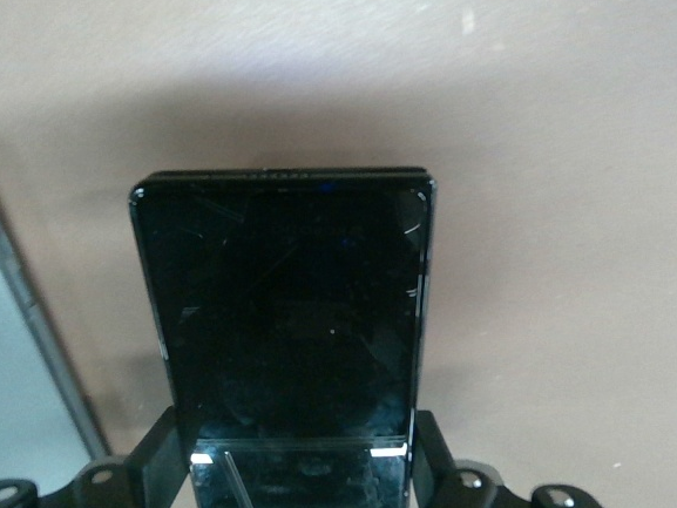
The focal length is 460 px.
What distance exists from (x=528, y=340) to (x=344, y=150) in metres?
0.091

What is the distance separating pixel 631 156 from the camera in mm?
134

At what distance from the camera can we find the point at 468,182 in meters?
0.135

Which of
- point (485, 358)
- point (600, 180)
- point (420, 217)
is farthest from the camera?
point (485, 358)

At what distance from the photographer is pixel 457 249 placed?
0.468 ft

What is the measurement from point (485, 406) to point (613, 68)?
0.383 feet

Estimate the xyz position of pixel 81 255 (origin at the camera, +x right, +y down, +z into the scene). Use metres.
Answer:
(-0.079, 0.000, 0.138)

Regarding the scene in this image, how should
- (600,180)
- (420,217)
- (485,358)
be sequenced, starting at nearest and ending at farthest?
(420,217) < (600,180) < (485,358)

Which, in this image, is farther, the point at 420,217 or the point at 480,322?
the point at 480,322

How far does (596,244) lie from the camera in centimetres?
14.4

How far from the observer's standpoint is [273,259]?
0.111 metres

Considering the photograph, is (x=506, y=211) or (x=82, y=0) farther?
(x=506, y=211)

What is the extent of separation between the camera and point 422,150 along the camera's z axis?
0.131m

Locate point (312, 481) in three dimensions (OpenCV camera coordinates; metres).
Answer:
(-0.008, 0.070, 0.139)

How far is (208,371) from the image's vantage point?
0.124 metres

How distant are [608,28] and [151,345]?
0.165m

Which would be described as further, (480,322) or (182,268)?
(480,322)

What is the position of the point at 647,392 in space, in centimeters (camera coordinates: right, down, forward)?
(11.4, 5.1, 16.7)

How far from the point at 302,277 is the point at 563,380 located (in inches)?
4.38

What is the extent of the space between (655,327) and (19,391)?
0.723 ft

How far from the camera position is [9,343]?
145mm

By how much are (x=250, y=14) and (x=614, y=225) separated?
0.405 ft

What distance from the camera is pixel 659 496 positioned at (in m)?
0.187
